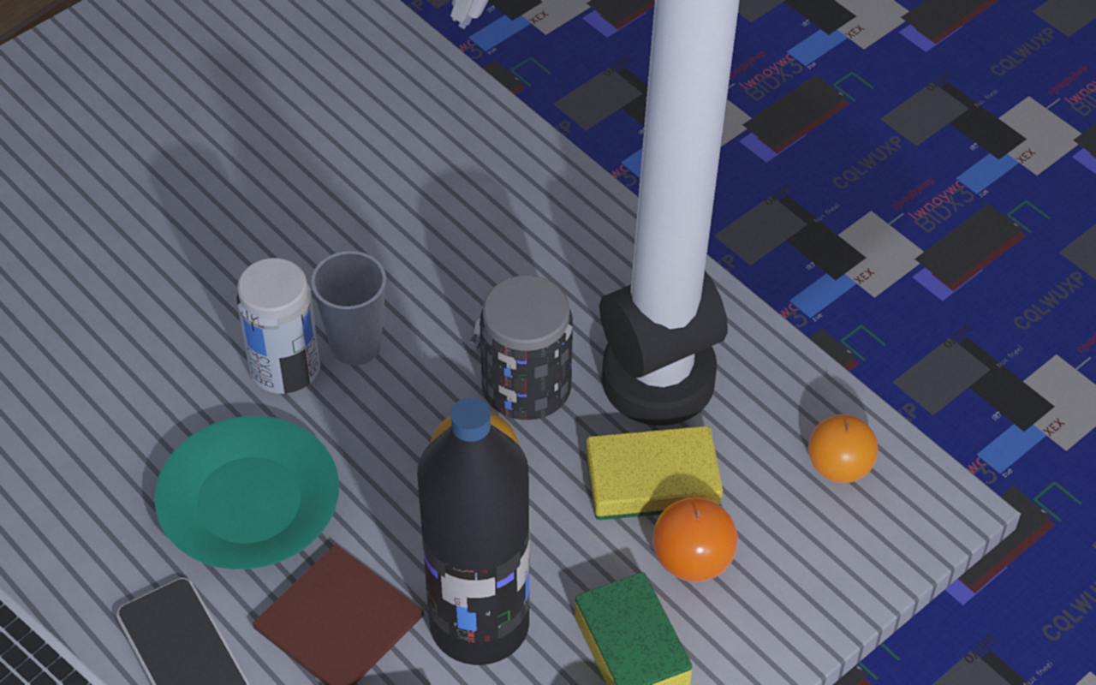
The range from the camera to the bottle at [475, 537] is 1.67 m.
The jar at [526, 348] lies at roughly 1.90 m from the camera.
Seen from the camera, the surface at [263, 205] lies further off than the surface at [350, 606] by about 0.29 m.
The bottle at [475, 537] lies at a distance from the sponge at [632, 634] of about 0.21 m.
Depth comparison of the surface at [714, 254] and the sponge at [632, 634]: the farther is the surface at [714, 254].
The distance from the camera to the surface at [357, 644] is 1.83 m.
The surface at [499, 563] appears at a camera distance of 1.71 m.
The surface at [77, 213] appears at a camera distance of 2.14 m.
